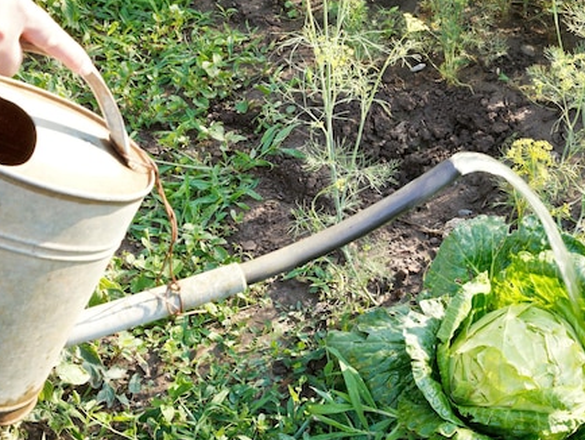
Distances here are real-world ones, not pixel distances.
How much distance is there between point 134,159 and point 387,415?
1103mm

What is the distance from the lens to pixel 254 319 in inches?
108

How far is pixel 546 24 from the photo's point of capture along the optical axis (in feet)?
11.8

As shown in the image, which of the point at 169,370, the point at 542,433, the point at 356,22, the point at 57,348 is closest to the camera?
the point at 57,348

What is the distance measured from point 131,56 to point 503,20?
1.46 metres

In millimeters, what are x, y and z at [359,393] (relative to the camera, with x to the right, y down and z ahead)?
(180, 467, 2481)

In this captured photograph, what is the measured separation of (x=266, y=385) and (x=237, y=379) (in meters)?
0.08

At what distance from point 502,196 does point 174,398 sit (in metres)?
1.26

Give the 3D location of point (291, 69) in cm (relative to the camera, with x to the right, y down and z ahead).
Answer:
(0, -57, 346)

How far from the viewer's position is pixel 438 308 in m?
2.46

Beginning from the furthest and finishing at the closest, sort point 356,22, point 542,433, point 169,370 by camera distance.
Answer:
1. point 356,22
2. point 169,370
3. point 542,433

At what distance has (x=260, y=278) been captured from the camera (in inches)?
86.1

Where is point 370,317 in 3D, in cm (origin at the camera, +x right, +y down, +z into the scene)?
(22, 27, 258)

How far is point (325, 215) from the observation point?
2.97 meters

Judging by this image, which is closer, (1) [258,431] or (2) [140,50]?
(1) [258,431]

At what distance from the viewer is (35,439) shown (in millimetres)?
2429

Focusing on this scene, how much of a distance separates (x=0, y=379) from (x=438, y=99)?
2.02m

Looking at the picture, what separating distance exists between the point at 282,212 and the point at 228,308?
422mm

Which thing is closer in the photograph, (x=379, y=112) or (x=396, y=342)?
(x=396, y=342)

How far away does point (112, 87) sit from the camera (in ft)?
10.9

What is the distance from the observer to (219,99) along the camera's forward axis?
11.1 feet

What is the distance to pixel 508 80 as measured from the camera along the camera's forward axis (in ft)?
11.1
